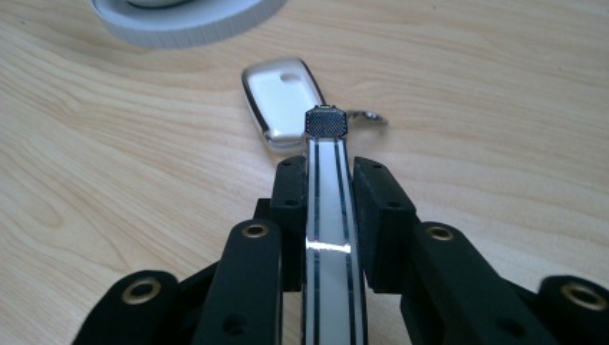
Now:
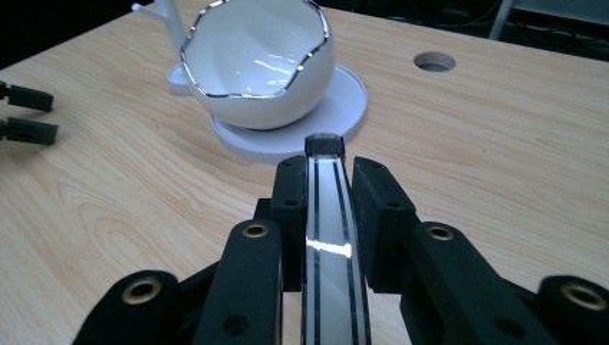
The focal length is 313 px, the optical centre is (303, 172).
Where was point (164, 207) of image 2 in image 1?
[31, 112]
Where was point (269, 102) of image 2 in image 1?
out of view
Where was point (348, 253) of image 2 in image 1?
moved
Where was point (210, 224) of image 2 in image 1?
[94, 123]
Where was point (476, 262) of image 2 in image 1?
on the gripper
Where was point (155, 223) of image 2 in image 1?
[19, 131]
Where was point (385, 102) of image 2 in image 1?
out of view
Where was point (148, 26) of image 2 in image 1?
out of view
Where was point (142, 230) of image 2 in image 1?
[0, 142]
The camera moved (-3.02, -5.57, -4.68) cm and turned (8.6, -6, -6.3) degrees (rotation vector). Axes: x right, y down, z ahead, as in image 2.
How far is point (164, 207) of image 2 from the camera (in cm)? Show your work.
Match in image 1: (31, 112)
Lens distortion: small
Without the rotation = (31, 112) rotated by (-8.6, 6, 6.3) degrees = (94, 138)
Parallax in x = 94 - 164 = -70 px
Pixels from centre = 94 - 303 = -209 px
Depth = (focal length * move right - pixels from centre * move ahead) / parallax = (313 * (-3.02) - (-209) * (-4.68)) / (-70) = (-945.26 - 978.12) / (-70) = -1923.38 / (-70) = 27.5 cm
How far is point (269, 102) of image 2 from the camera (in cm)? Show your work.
Match in image 1: out of view, so can't triangulate
Depth ≈ 24.8 cm
